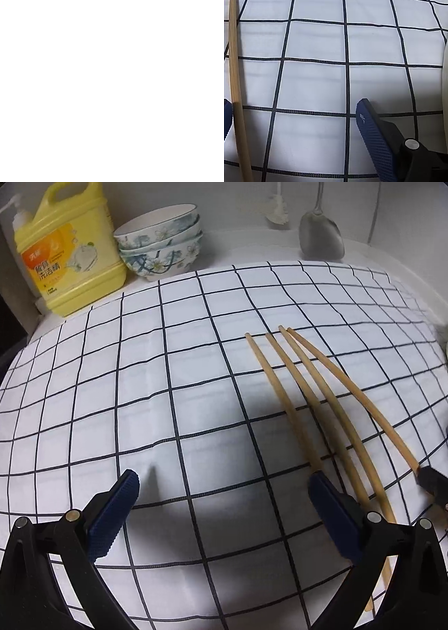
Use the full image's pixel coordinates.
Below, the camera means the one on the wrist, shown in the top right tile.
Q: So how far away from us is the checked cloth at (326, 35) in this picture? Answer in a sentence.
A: It's about 15.1 centimeters away.
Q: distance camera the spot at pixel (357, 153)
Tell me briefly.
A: Roughly 11.7 centimeters.
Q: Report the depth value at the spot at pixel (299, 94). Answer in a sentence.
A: I'd say 12.9 centimeters.
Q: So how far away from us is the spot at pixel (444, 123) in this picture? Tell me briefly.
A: Around 12.2 centimeters.
